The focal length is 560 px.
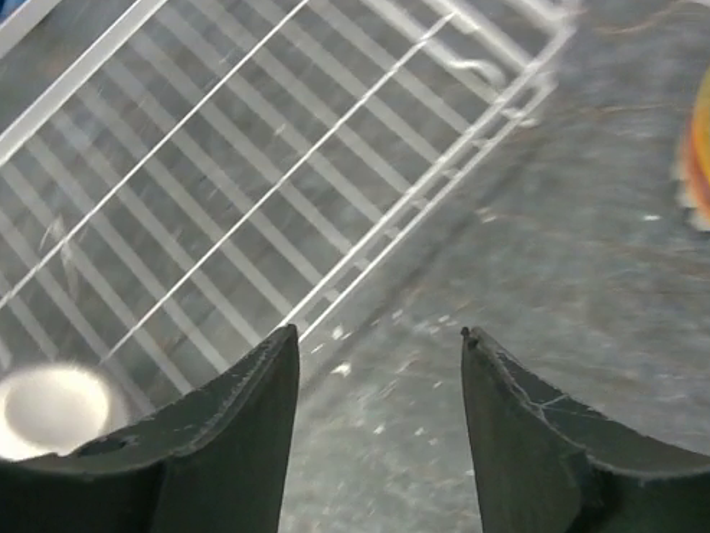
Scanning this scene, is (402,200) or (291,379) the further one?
(402,200)

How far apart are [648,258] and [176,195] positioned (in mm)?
338

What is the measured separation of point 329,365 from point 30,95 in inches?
13.37

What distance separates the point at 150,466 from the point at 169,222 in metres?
0.387

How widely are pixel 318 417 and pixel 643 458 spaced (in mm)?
325

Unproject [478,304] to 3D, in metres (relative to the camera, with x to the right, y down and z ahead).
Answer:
(0.083, 0.025, 0.370)

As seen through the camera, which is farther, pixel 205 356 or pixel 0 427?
pixel 205 356

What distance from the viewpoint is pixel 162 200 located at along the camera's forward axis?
43.4 cm

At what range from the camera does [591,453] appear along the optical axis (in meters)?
0.069

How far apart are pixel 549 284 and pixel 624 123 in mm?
125

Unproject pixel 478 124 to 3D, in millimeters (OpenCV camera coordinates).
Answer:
(88, -101, 398)

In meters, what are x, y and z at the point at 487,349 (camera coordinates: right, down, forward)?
(0.028, 0.018, 0.118)

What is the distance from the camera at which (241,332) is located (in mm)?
398

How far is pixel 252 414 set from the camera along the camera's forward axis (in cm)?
9.5

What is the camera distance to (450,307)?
1.226 ft

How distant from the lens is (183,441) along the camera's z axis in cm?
7.8

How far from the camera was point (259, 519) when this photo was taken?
100 millimetres

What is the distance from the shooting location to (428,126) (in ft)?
1.330

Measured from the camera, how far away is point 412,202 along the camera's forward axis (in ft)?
1.296

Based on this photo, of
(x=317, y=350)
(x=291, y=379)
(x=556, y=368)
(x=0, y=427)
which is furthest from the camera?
(x=317, y=350)

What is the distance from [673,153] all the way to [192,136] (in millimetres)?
348

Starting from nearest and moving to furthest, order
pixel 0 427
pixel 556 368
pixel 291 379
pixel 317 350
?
pixel 291 379 < pixel 0 427 < pixel 556 368 < pixel 317 350

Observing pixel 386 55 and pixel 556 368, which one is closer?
pixel 556 368
